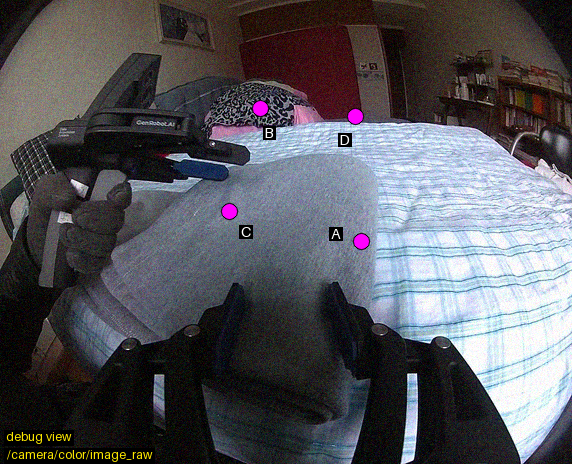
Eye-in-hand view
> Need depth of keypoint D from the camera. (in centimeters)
around 302.2 centimetres
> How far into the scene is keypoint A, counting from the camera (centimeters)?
around 14.5 centimetres
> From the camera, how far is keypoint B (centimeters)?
around 104.6 centimetres
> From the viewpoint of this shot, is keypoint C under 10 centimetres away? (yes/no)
no
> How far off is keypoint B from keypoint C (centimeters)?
around 107.5 centimetres
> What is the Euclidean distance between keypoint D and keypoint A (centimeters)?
around 360.0 centimetres
